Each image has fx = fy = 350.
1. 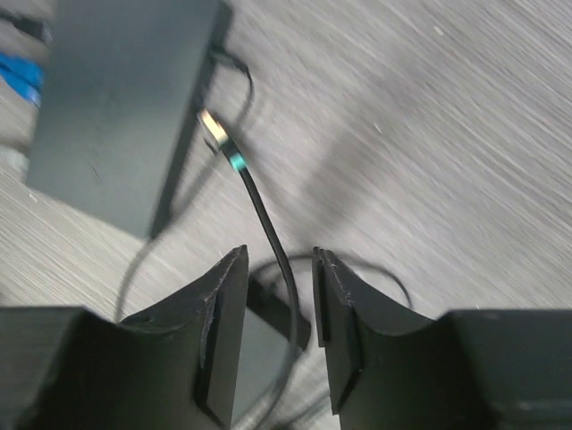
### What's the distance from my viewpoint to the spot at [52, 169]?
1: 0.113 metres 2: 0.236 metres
2

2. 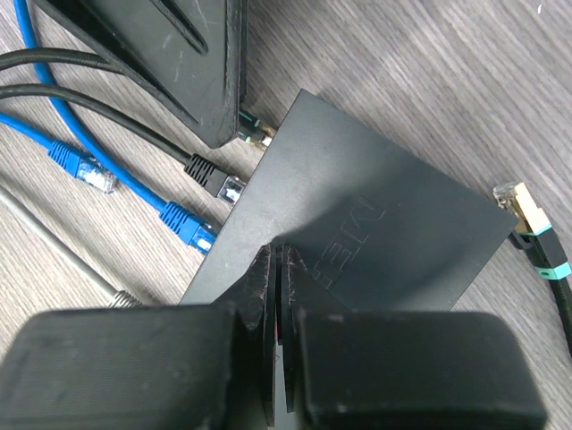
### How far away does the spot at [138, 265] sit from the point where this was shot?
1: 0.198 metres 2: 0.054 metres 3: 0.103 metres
1

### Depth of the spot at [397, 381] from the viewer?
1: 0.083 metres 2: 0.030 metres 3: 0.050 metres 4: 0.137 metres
2

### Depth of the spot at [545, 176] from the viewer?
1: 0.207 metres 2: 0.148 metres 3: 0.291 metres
2

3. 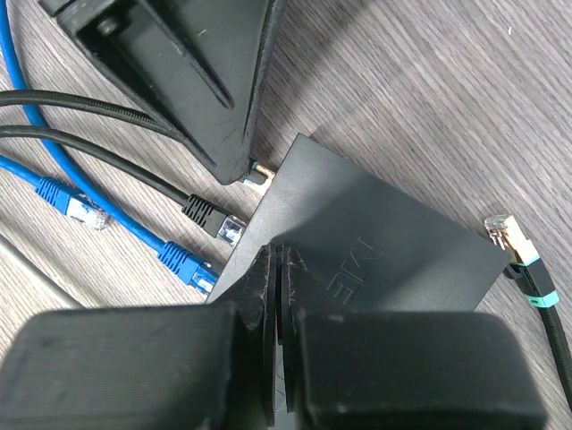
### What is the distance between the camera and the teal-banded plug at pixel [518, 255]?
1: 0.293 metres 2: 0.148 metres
2

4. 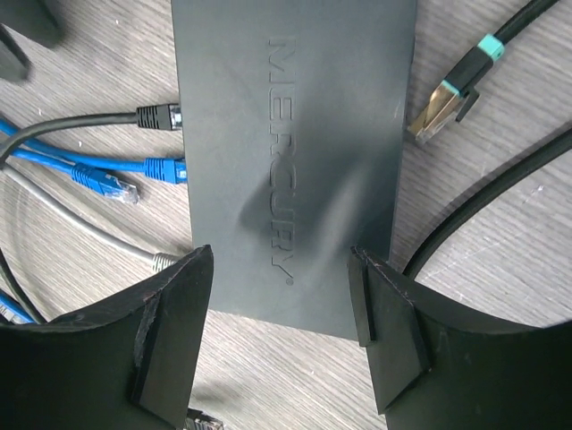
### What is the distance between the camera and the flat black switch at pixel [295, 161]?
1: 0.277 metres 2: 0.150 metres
2

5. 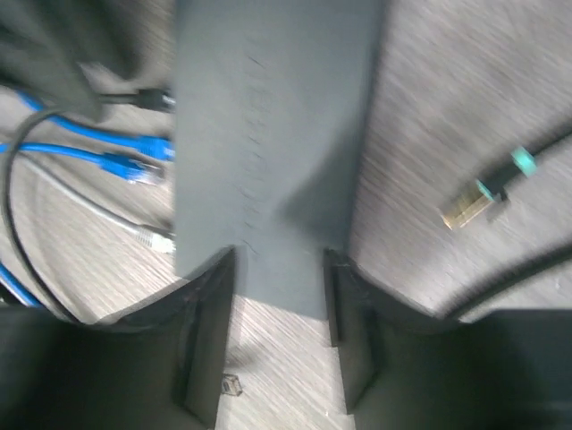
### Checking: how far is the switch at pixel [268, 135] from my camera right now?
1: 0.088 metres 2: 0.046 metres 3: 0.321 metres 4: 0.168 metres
4

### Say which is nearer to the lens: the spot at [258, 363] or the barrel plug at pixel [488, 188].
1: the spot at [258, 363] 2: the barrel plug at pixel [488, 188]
2

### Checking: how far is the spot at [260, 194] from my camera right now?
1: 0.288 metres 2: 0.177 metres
2

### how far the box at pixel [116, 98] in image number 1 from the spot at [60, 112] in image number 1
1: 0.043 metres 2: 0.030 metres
1

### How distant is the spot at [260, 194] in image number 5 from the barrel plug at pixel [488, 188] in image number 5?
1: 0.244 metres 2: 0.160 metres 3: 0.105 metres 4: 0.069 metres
3

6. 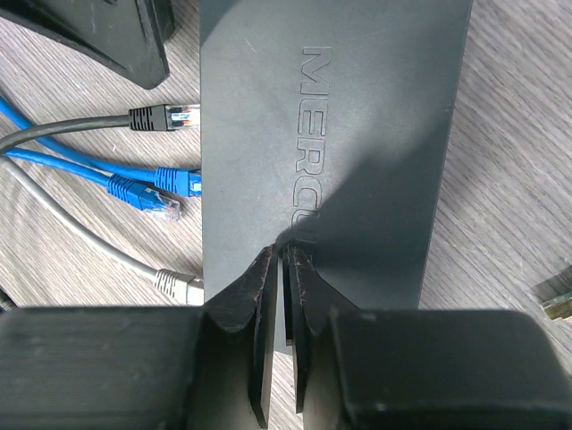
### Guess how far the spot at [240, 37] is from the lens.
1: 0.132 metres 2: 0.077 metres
1

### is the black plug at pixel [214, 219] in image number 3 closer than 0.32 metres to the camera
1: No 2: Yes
2

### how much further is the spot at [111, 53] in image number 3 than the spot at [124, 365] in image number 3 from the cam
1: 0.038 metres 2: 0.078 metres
2

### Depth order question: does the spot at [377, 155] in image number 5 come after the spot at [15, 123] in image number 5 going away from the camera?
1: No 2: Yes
1

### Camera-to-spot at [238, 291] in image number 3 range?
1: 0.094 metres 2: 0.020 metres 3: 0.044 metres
1

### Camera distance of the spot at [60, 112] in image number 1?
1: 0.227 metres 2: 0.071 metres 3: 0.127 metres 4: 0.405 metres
1

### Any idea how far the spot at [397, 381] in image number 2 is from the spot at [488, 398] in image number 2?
0.008 metres

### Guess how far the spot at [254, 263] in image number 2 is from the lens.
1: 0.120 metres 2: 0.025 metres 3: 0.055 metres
1

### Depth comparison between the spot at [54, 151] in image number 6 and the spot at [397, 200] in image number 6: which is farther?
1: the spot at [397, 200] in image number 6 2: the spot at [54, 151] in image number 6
2

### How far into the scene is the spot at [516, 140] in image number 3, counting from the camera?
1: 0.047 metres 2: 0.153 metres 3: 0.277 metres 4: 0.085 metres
2

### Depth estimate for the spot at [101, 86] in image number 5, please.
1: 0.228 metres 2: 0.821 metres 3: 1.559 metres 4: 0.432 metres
1

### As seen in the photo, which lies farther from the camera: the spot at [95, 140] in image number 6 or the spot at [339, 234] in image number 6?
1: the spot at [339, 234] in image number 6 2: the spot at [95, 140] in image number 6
2

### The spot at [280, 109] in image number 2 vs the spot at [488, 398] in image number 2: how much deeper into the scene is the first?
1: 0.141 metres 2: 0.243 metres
1

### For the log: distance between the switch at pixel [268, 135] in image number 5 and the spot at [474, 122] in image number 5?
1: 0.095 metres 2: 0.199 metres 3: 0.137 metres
1

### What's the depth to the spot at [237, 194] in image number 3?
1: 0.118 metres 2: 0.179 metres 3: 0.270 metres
2

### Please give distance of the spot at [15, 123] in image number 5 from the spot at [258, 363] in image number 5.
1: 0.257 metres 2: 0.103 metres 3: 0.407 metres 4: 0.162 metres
1

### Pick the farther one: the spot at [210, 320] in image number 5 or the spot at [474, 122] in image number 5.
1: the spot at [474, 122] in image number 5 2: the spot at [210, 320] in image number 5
1

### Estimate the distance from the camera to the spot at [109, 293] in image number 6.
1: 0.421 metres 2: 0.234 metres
2

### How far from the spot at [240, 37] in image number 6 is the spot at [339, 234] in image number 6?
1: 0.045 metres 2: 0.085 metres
2

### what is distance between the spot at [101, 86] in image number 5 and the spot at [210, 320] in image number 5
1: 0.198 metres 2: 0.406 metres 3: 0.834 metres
1

